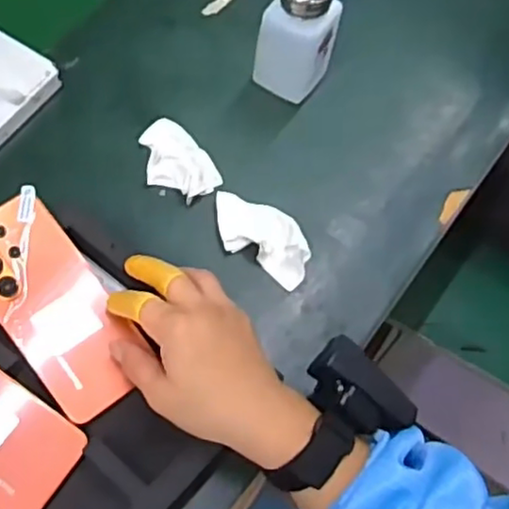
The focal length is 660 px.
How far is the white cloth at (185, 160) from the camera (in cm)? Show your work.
Edges: (145, 129), (207, 194)
Real span ≈ 7.6 cm
Span in the image = √((207 − 145)² + (194 − 129)²) = 90 px
Depth = focal length × real span ÷ span in the image = 660 × 7.6 ÷ 90 = 55.7 cm
